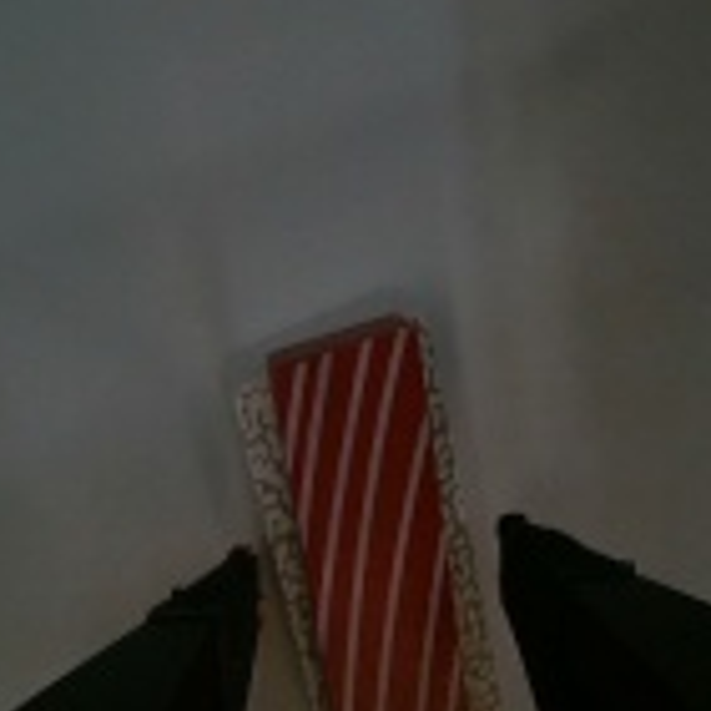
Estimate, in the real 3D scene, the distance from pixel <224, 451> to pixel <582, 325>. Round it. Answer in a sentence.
Measured point to point, pixel <224, 451> and pixel <582, 325> are 7 centimetres apart.
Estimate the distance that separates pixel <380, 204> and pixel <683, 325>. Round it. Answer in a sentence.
The segment joining pixel <380, 204> and pixel <683, 325> has a length of 6 centimetres.
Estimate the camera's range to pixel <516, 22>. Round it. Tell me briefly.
The photo places pixel <516, 22> at a depth of 15 centimetres.
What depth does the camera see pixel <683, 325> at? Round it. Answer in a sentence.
In this image, the depth of pixel <683, 325> is roughly 16 centimetres.
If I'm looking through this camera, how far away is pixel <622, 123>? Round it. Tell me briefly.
Pixel <622, 123> is at a depth of 15 centimetres.
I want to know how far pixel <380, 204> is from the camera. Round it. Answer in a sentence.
As far as I can tell, pixel <380, 204> is 15 centimetres from the camera.
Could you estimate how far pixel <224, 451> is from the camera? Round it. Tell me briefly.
The z-distance from the camera to pixel <224, 451> is 15 centimetres.
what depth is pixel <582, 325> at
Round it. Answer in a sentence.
Seen from the camera, pixel <582, 325> lies at a depth of 16 centimetres.
